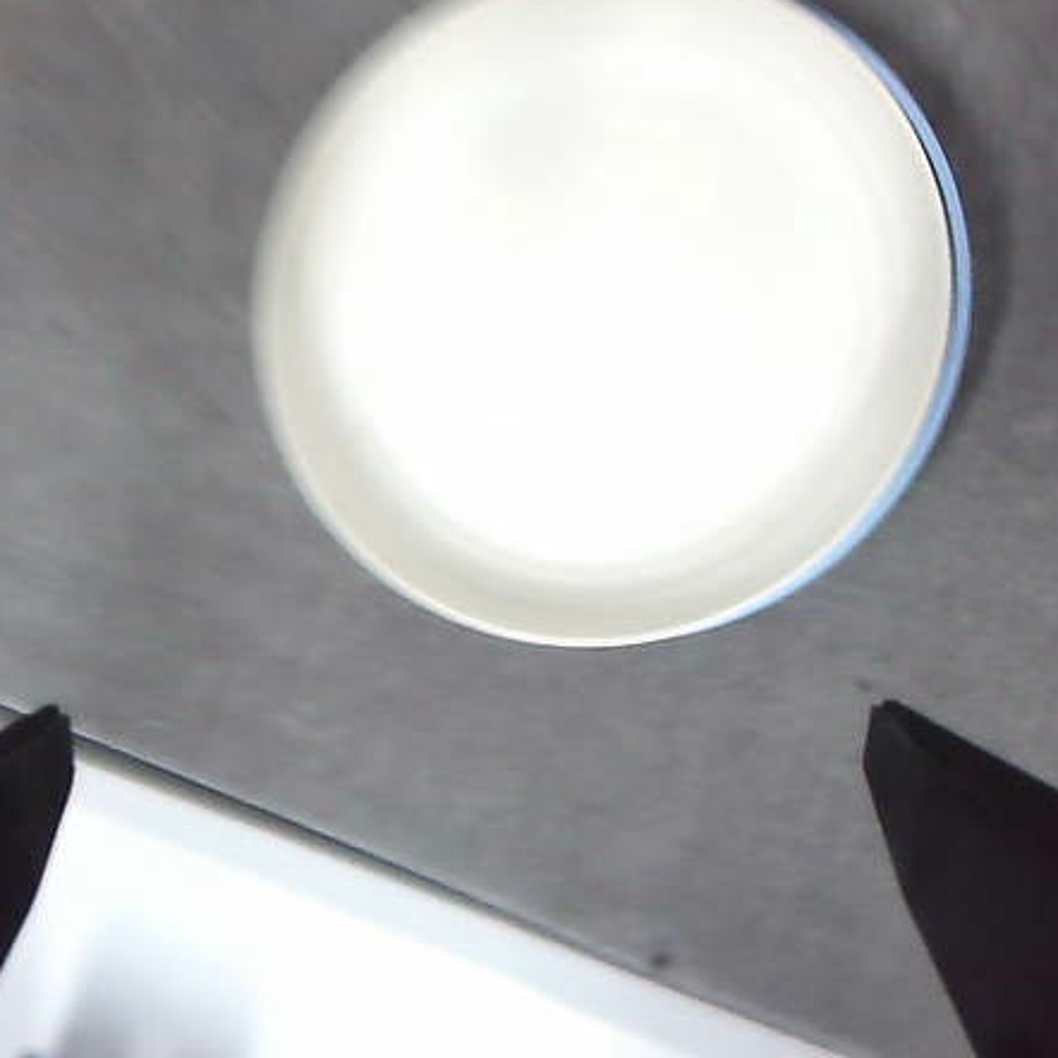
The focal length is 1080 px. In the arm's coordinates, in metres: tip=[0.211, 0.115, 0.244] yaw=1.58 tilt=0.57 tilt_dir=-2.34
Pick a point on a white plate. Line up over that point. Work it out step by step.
White plate: at (611, 305)
Going straight down, the gripper lands at: (761, 601)
Offset right in the image ≈ -0.050 m
Offset up in the image ≈ 0.090 m
Image right, in the arm's axes = (cos(yaw), sin(yaw)) = (cos(1.58), sin(1.58)) = (-0.009, 1.000)
Image up, in the arm's axes = (-sin(yaw), cos(yaw)) = (-1.000, -0.009)
Move = offset right · image right + offset up · image up = -0.050 · (-0.009, 1.000) + 0.090 · (-1.000, -0.009) = (-0.090, -0.051) m
New position = tip + move = (0.211, 0.115) + (-0.090, -0.051) = (0.121, 0.064) m
Distance to move = √((-0.090)² + (-0.051)²) = 0.103 m
Lined up already (within 0.02 m)? 0.103 ≥ 0.02, so no
